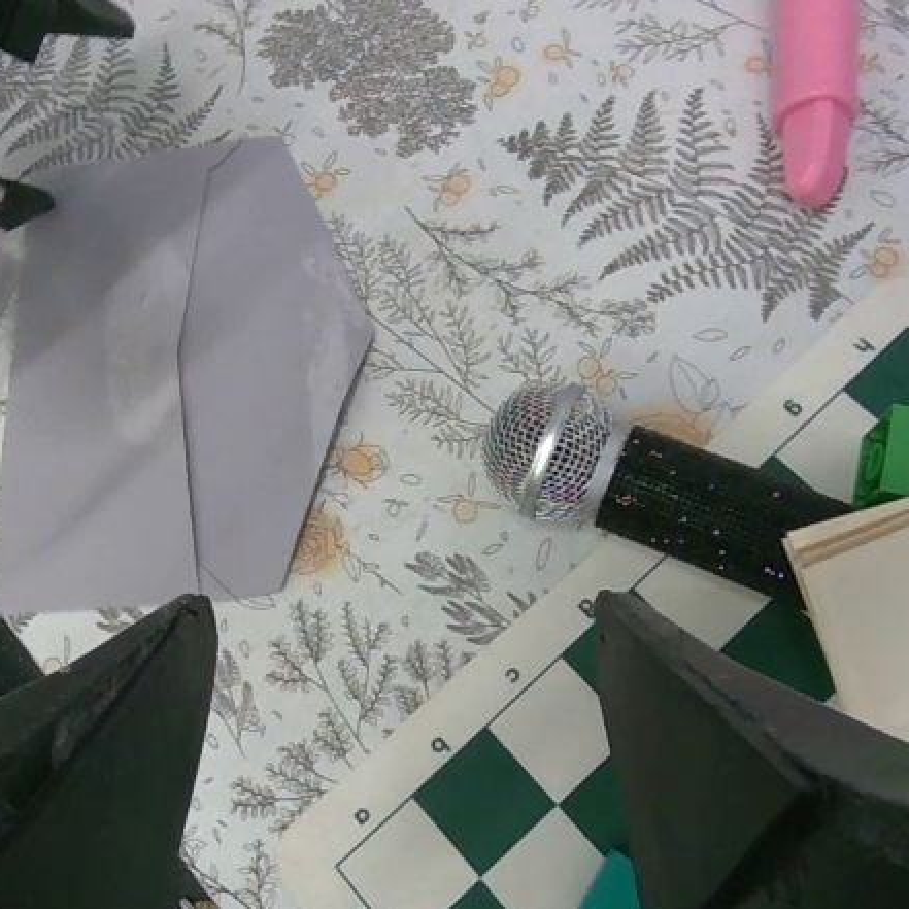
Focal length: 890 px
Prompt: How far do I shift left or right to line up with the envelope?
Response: Left 9 centimeters.

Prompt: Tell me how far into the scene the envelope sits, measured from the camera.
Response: 39 centimeters.

